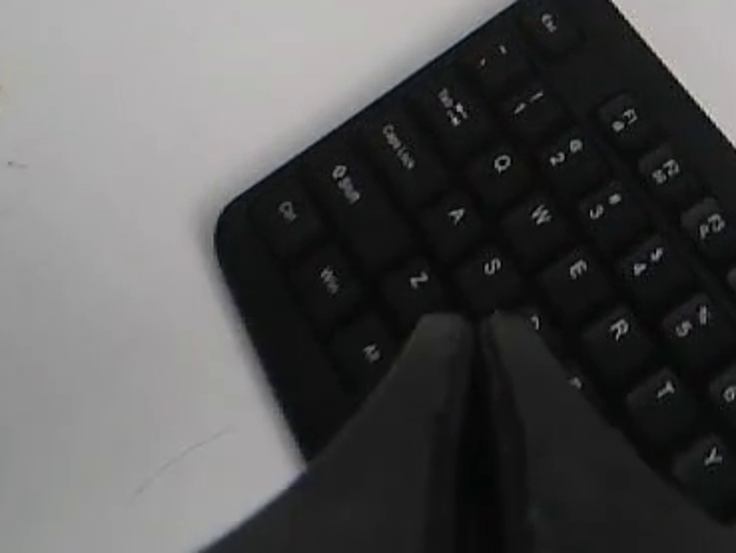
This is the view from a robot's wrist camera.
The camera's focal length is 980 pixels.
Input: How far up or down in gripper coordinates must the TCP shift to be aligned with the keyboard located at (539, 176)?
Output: 2.7 centimeters down.
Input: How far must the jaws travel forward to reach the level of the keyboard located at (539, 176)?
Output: ~15.8 centimeters.
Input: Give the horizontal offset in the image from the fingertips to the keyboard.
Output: 2.3 centimeters right.
